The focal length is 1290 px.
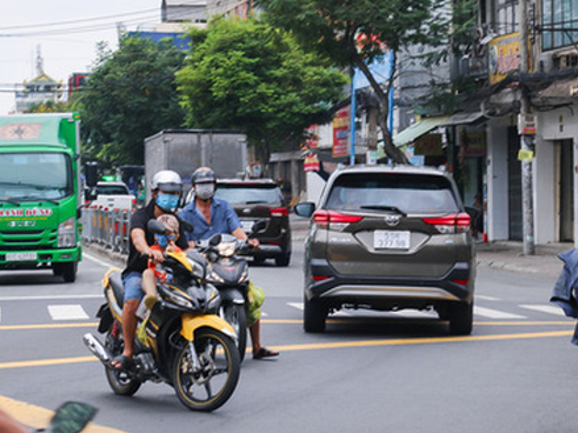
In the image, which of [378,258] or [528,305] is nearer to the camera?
[378,258]

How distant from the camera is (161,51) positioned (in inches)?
2422

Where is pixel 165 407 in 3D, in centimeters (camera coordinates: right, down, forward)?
(-89, 138, 932)

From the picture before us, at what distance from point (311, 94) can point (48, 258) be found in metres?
28.2

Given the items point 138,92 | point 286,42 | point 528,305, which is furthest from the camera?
point 138,92

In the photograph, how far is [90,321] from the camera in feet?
51.5

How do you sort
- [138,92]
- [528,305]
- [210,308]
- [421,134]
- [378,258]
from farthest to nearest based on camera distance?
[138,92] → [421,134] → [528,305] → [378,258] → [210,308]

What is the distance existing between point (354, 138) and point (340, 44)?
15.6 metres

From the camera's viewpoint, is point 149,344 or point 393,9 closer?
point 149,344

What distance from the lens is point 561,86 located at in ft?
101

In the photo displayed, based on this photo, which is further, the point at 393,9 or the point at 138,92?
the point at 138,92

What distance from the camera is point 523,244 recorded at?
33198mm

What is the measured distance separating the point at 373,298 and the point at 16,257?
10983 mm

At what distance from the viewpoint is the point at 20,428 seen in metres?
2.84

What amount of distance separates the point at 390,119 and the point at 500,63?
39.4 feet

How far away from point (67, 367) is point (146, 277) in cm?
241

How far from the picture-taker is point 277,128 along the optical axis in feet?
163

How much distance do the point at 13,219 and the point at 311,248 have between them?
416 inches

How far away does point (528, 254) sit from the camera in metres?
30.3

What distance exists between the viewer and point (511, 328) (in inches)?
582

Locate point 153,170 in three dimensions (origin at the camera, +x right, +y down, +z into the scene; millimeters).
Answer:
(-3909, -1328, 37279)

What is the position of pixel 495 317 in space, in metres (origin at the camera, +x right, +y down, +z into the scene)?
(2.57, 1.26, 16.15)

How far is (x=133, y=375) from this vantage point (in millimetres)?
9493
